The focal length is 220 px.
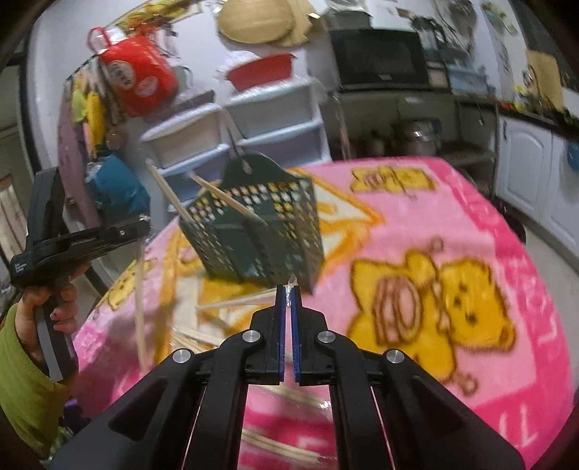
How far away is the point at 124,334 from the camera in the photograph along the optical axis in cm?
26.3

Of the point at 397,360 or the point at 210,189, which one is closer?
the point at 397,360

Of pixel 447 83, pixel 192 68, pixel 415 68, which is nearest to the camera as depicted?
pixel 415 68

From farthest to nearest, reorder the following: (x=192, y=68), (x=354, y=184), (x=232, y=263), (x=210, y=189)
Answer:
1. (x=192, y=68)
2. (x=354, y=184)
3. (x=232, y=263)
4. (x=210, y=189)

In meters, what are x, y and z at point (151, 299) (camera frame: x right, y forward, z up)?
(-0.235, 0.322, -0.108)

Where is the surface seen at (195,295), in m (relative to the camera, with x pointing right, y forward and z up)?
(-0.139, 0.308, -0.088)

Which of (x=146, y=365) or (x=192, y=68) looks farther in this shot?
(x=192, y=68)

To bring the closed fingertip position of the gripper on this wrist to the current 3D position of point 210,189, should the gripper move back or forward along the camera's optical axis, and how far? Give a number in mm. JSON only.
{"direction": "forward", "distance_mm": 69}

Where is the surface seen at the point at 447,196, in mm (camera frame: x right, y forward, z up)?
(327, 362, 85)

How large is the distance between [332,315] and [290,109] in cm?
72.0

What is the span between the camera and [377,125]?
1.083 meters

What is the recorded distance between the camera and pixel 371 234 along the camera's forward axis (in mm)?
318

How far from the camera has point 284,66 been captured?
650 mm

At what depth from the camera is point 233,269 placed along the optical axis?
29.8cm

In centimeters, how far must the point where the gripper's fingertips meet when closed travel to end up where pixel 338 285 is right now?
15.1

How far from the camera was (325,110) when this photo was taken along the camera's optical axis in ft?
3.067

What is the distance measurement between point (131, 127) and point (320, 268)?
1.200m

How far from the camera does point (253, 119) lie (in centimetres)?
70.6

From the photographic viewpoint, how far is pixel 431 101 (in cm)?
102.7

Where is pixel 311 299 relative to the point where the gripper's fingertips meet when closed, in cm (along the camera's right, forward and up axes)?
(2.8, 12.9, -3.7)

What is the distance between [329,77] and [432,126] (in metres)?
0.516

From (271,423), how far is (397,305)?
0.177m

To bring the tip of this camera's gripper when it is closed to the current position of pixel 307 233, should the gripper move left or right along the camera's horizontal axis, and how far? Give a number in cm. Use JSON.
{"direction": "right", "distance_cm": 2.1}

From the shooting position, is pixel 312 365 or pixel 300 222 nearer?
pixel 312 365

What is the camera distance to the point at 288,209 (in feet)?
0.953

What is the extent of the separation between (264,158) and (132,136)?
1.091 meters
